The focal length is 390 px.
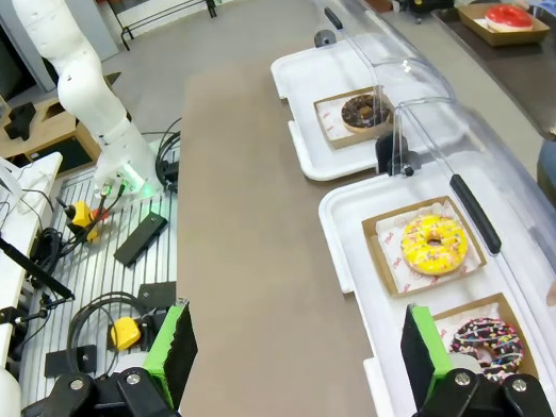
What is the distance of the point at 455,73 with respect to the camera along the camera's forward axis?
2133 millimetres

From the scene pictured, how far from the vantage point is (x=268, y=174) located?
28.34 inches

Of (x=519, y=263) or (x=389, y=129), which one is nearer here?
(x=519, y=263)

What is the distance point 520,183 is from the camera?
20.09 inches

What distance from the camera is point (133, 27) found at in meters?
3.830

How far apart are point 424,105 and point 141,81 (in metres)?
3.139

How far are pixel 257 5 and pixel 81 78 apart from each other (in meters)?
3.388

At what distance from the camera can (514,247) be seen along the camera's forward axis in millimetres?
489

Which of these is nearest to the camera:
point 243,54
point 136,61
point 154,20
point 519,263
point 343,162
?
point 519,263

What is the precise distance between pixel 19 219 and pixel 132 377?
1.164 m

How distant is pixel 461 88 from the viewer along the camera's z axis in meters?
2.029

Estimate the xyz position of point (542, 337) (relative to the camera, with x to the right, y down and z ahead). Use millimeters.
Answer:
(345, 169, 400)

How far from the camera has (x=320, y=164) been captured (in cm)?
68.6

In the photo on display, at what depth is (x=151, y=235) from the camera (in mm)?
890

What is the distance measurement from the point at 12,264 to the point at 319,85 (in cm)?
94.0

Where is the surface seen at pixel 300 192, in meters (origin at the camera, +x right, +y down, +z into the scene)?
(0.040, -0.029, 0.674)

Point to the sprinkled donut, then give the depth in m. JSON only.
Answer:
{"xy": [488, 345], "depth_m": 0.393}

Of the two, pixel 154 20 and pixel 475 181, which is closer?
pixel 475 181
